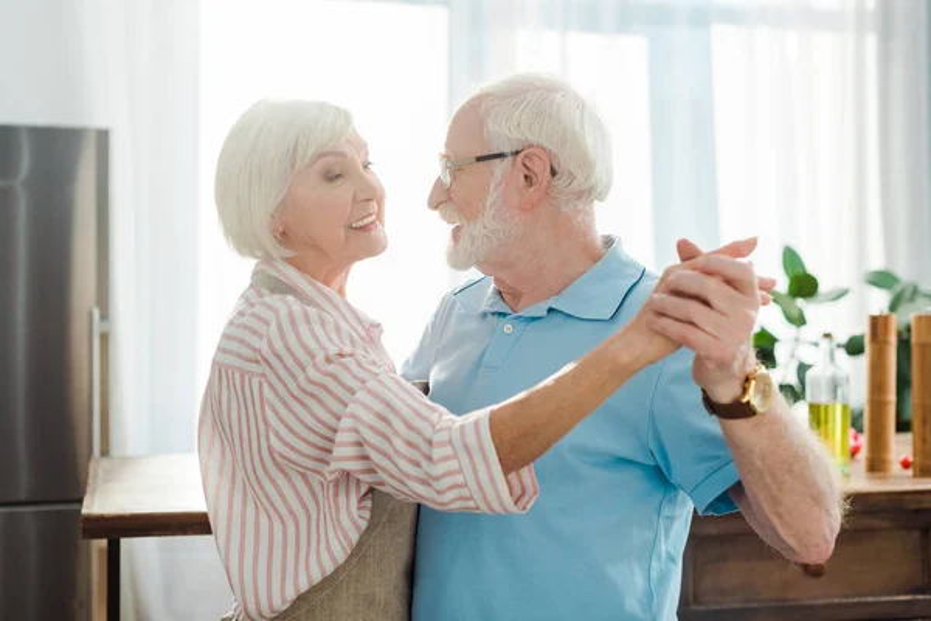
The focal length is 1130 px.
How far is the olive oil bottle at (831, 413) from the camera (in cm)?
249.4
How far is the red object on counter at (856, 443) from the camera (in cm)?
284.8
